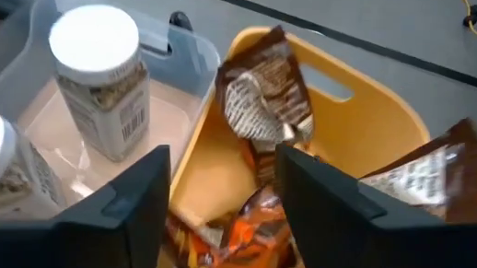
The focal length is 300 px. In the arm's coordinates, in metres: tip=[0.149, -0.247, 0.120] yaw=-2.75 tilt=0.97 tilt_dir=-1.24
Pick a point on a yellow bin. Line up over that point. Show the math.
Yellow bin: at (365, 117)
Spot straight below the gripper: (194, 236)
Error right in the picture: about 0.116 m
Error up in the picture: about 0.070 m
Picture right, in the arm's axes = (cos(yaw), sin(yaw)) = (cos(-2.75), sin(-2.75)) = (-0.924, -0.382)
Picture up, in the arm's axes = (-sin(yaw), cos(yaw)) = (0.382, -0.924)
Move = error right * picture right + error up * picture up = 0.116 * (-0.924, -0.382) + 0.070 * (0.382, -0.924) = (-0.080, -0.109) m
Target = tip + move = (0.149, -0.247) + (-0.080, -0.109) = (0.069, -0.356) m
Distance to move = sqrt((-0.080)^2 + (-0.109)^2) = 0.135 m
Lined up before the move (within 0.02 m)? 0.135 >= 0.02, so no
